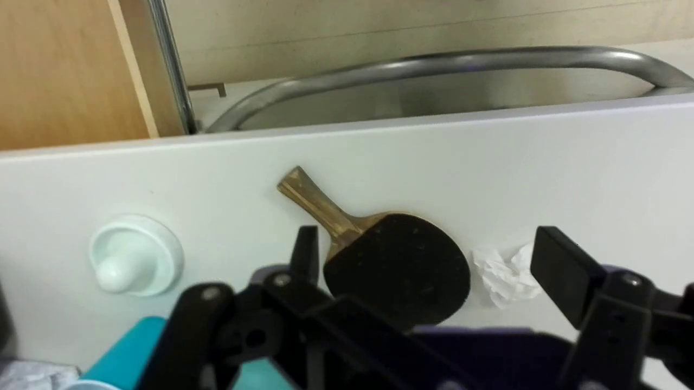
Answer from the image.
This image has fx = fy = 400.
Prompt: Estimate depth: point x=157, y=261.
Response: The camera is 447 millimetres from point x=157, y=261.

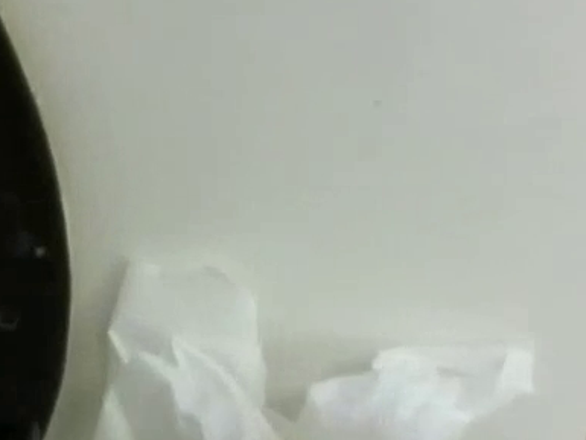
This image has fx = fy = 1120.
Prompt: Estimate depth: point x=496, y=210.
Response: The camera is 201 millimetres from point x=496, y=210.

